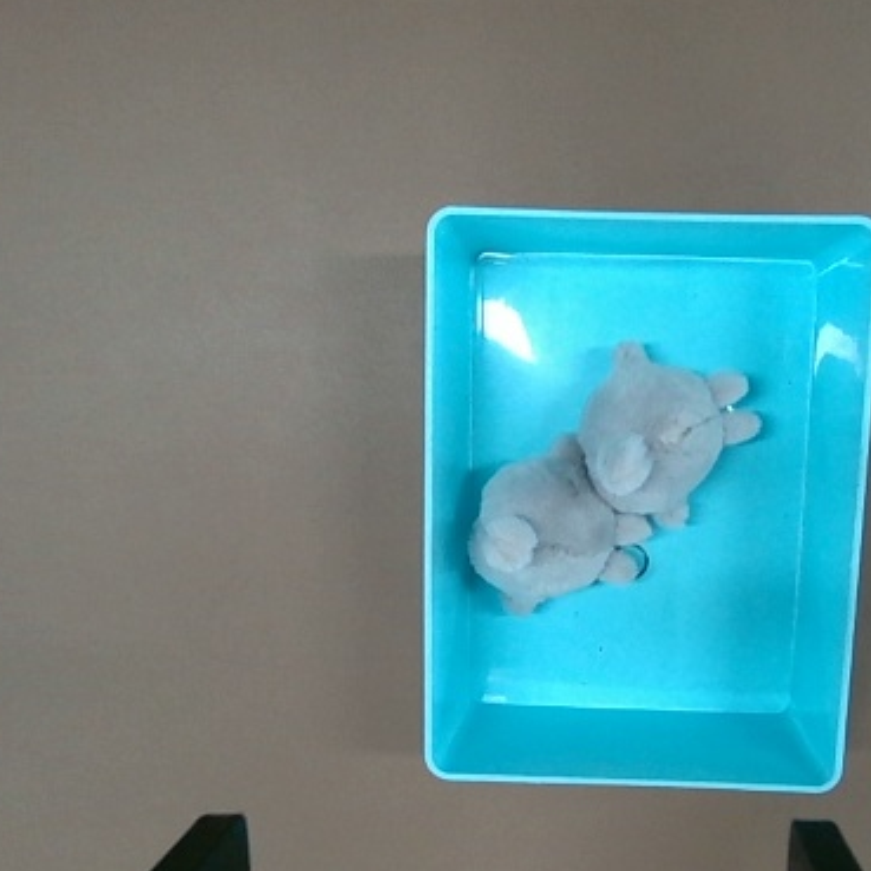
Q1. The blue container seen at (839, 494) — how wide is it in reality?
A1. Close to 245 mm.

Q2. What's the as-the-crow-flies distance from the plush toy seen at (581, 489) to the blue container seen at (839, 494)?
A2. Somewhere around 151 mm.

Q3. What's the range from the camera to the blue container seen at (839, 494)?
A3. 536 mm, roughly.

